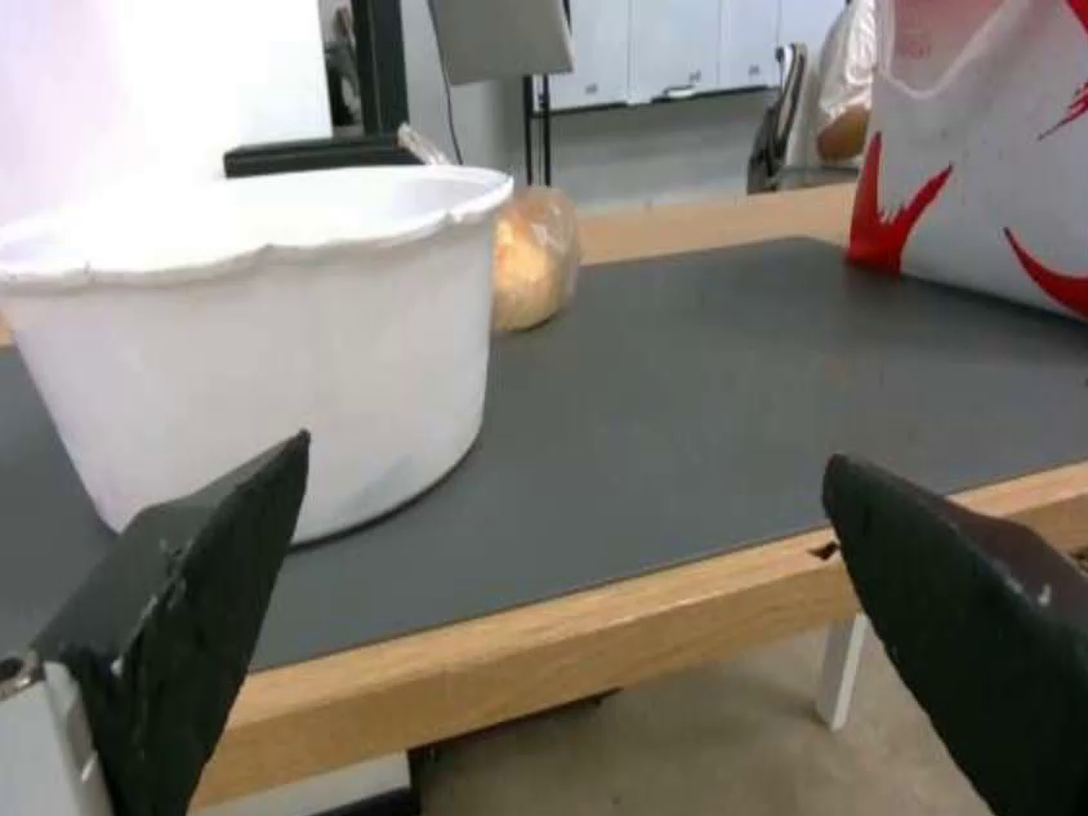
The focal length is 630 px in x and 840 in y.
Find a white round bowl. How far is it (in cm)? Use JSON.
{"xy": [245, 334], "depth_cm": 21.4}
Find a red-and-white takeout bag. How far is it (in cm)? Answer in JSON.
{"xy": [1006, 156], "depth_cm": 37.3}
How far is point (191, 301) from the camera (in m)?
0.204
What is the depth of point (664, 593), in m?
0.230
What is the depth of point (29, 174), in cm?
67.9
